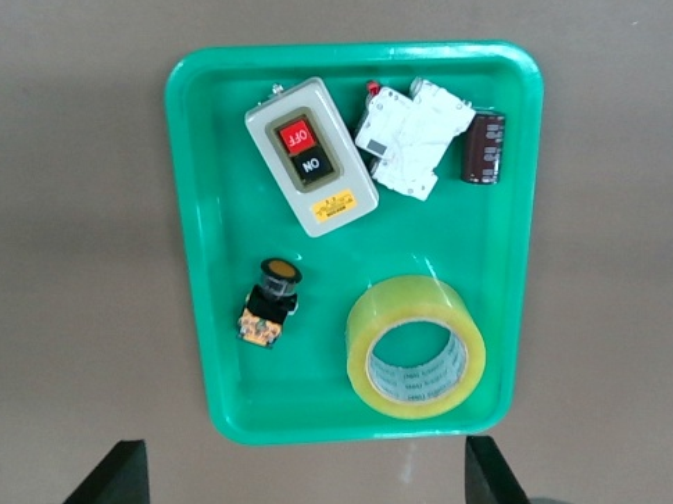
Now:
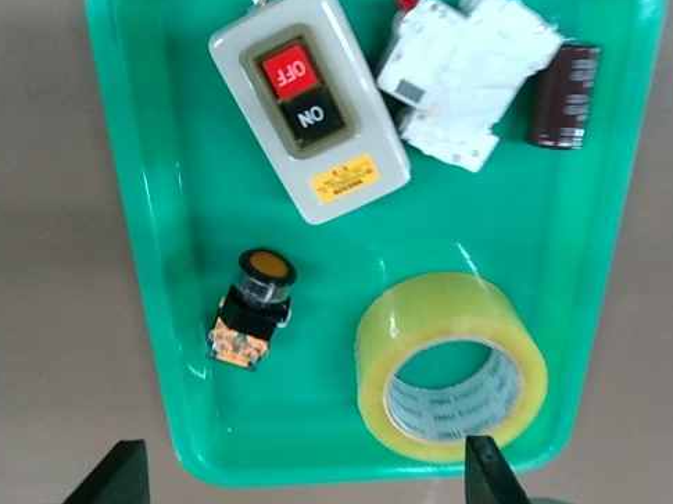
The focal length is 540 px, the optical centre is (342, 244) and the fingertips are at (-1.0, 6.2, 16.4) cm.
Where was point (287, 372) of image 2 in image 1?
[295, 352]
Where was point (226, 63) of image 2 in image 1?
[256, 131]
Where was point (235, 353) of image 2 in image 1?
[257, 335]
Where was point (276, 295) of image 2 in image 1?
[288, 290]
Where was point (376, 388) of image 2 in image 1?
[360, 359]
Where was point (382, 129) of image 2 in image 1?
[358, 173]
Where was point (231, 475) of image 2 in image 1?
[253, 435]
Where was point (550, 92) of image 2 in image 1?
[473, 146]
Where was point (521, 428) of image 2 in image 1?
[469, 390]
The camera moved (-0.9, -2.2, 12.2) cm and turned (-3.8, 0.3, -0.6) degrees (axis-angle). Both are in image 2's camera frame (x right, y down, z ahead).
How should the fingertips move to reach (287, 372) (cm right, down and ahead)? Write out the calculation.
Match in image 1: (295, 352)
Lens distortion: small
Without the rotation = (295, 352) rotated by (3.8, -0.3, 0.6) degrees = (292, 315)
Shift in y = 315 − 372 = -57 px
Pixels from centre = 315 − 244 = 71 px
Depth = (focal length × move down − pixels from centre × move ahead) ÷ shift = (540 × (-2.2) − 71 × 12.2) ÷ (-57) = (-1188 − 866.2) ÷ (-57) = -2054.2 ÷ (-57) = 36.0 cm
Right of the camera = (x − centre x) × depth ÷ focal length = (287 − 342) × 36.0 ÷ 540 = -3.7 cm
Down from the camera = (y − centre y) × depth ÷ focal length = (372 − 244) × 36.0 ÷ 540 = 8.5 cm
From the fingertips = (right, down, depth) − fingertips = (-3.7, 8.5, 36.0) − (-1.0, 6.2, 16.4) = (-2.7, 2.3, 19.6) cm
If I closed now, would that point be between the fingertips? no
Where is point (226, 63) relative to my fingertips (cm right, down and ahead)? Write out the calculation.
Match in image 1: (256, 131)
Lens distortion: small
Without the rotation = (256, 131) rotated by (3.8, -0.3, 0.6) degrees = (253, 92)
Shift in y = 92 − 63 = 29 px
Pixels from centre = 92 − 244 = -152 px
Depth = (focal length × move down − pixels from centre × move ahead) ÷ shift = (540 × (-2.2) − (-152) × 12.2) ÷ 29 = (-1188 − (-1854.4)) ÷ 29 = 666.4 ÷ 29 = 23.0 cm
Right of the camera = (x − centre x) × depth ÷ focal length = (226 − 342) × 23.0 ÷ 540 = -4.9 cm
Down from the camera = (y − centre y) × depth ÷ focal length = (63 − 244) × 23.0 ÷ 540 = -7.7 cm
From the fingertips = (right, down, depth) − fingertips = (-4.9, -7.7, 23.0) − (-1.0, 6.2, 16.4) = (-3.9, -13.9, 6.6) cm
If I closed now, would that point be between the fingertips? no
